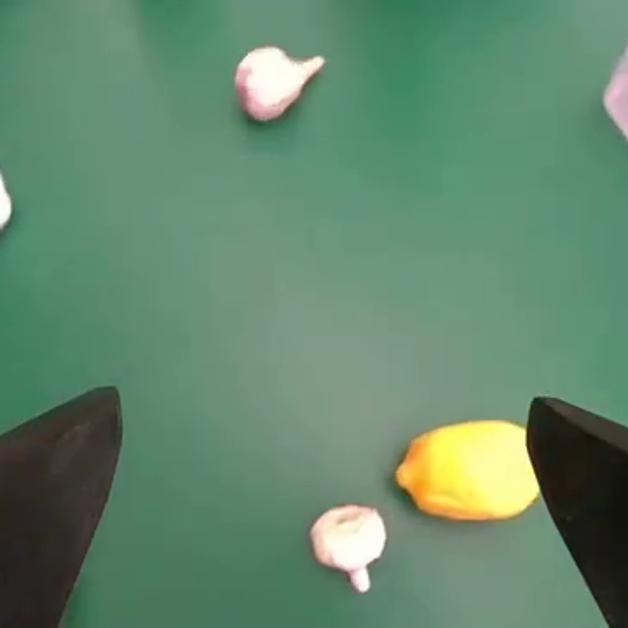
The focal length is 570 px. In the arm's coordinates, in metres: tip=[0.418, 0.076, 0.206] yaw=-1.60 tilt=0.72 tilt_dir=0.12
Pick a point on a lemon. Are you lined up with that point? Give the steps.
Lemon: pixel (468, 477)
Going straight down, the gripper lands at: (346, 486)
Offset right in the image ≈ 0.056 m
Offset up in the image ≈ 0.002 m
Image right, in the arm's axes = (cos(yaw), sin(yaw)) = (cos(-1.60), sin(-1.60)) = (-0.029, -1.000)
Image up, in the arm's axes = (-sin(yaw), cos(yaw)) = (1.000, -0.029)
Move = offset right × image right + offset up × image up = 0.056 × (-0.029, -1.000) + 0.002 × (1.000, -0.029) = (0.000, -0.056) m
Goal = tip + move = (0.418, 0.076) + (0.000, -0.056) = (0.418, 0.020) m
Length of the move = √(0.000² + (-0.056)²) = 0.056 m
Lined up (within 0.02 m)? 0.056 ≥ 0.02, so no
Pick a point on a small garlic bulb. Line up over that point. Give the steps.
Small garlic bulb: pixel (348, 531)
Going straight down, the gripper lands at: (346, 486)
Offset right in the image ≈ 0.001 m
Offset up in the image ≈ -0.023 m
Image right, in the arm's axes = (cos(yaw), sin(yaw)) = (cos(-1.60), sin(-1.60)) = (-0.029, -1.000)
Image up, in the arm's axes = (-sin(yaw), cos(yaw)) = (1.000, -0.029)
Move = offset right × image right + offset up × image up = 0.001 × (-0.029, -1.000) + (-0.023) × (1.000, -0.029) = (-0.023, 0.000) m
Goal = tip + move = (0.418, 0.076) + (-0.023, 0.000) = (0.395, 0.076) m
Length of the move = √((-0.023)² + 0.000²) = 0.023 m
Lined up before moving (within 0.02 m)? 0.023 ≥ 0.02, so no
